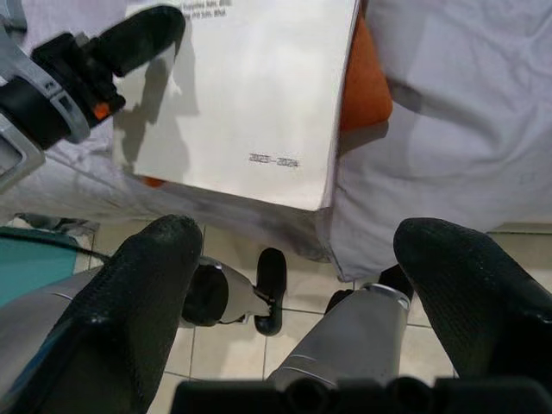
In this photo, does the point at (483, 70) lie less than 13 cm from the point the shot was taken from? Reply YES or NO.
NO
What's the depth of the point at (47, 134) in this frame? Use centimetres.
23.0
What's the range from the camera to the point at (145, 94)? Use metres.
0.288
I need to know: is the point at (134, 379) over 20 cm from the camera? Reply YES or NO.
NO
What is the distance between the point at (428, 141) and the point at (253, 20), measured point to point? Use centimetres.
14.5
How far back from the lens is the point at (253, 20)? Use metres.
0.238
